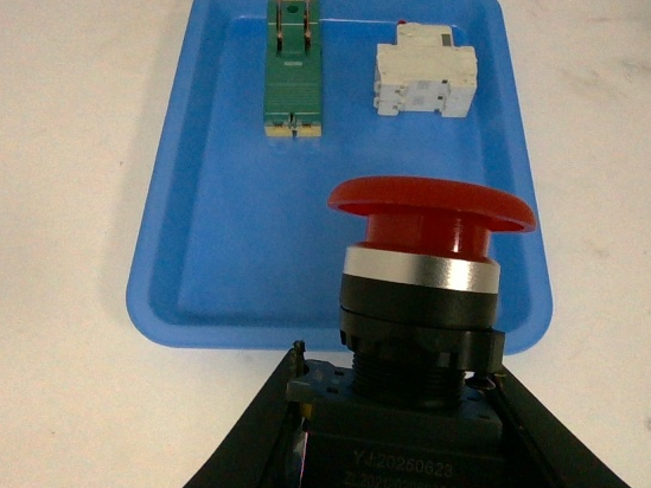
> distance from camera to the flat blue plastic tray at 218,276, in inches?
That's 12.7 inches.
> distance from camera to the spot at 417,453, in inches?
That's 2.8 inches.
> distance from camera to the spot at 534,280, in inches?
That's 11.4 inches.
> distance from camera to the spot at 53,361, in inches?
That's 11.8 inches.
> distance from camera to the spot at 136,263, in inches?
That's 11.5 inches.
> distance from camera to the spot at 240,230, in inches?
That's 13.3 inches.
